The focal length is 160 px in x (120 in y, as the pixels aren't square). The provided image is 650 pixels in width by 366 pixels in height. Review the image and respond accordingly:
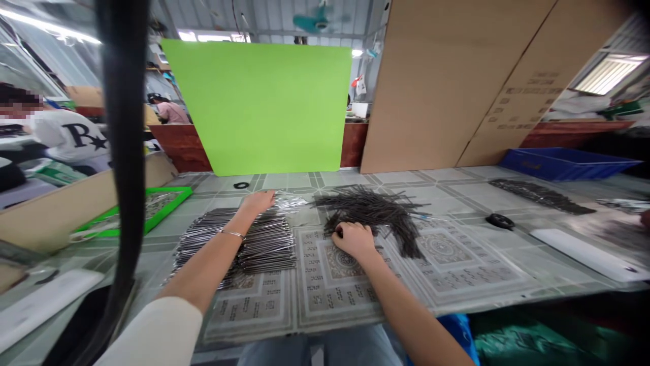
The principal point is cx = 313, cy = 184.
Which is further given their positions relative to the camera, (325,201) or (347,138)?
(347,138)

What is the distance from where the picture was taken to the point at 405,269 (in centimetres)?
35.1

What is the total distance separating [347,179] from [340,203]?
235 mm

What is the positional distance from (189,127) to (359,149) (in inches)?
29.77

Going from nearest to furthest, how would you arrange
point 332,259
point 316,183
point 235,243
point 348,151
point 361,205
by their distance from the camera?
point 235,243 → point 332,259 → point 361,205 → point 316,183 → point 348,151

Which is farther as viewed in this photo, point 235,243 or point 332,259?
point 332,259

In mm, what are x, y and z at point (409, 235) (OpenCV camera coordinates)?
(264, 188, 439)

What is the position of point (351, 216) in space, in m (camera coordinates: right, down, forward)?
(0.117, 0.137, 0.497)

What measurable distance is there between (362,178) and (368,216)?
353 millimetres

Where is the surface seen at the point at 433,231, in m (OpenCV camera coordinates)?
(0.345, 0.184, 0.459)

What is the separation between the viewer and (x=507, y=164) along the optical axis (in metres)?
0.989

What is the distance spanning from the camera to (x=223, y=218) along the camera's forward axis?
0.463 m

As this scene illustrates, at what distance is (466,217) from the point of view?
53.0 centimetres

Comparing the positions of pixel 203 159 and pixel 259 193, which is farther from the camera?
pixel 203 159

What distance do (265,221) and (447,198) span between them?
0.695 m

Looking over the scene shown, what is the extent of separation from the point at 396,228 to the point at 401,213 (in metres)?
0.084

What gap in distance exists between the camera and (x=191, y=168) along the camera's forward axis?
785 millimetres

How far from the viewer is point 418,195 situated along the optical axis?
2.096 feet

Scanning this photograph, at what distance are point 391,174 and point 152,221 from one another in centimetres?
97.0

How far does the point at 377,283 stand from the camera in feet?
0.954

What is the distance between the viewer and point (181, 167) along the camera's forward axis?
78.5cm

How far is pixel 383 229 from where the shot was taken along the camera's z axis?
0.457 metres

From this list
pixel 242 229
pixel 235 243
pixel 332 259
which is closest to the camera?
pixel 235 243
